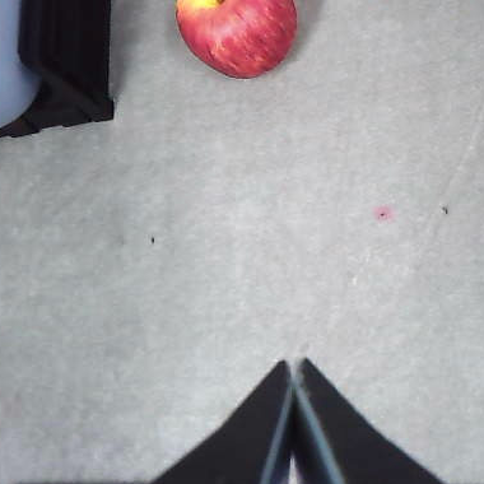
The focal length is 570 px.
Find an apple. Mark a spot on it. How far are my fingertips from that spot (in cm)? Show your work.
Where the fingertips would meet: at (296, 374), depth ≈ 13.4 cm
Apple: at (237, 17), depth ≈ 34.8 cm
Ahead = object depth - fingertip depth = 34.8 - 13.4 = 21.4 cm
Right of the fingertips ≈ -3.6 cm
Down from the fingertips ≈ -17.4 cm
Total distance = sqrt(ahead^2 + right^2 + down^2) = sqrt(21.4^2 + (-3.6)^2 + (-17.4)^2) = 27.8 cm
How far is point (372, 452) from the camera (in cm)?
8.8
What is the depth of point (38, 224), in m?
0.433
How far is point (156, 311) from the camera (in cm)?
39.0
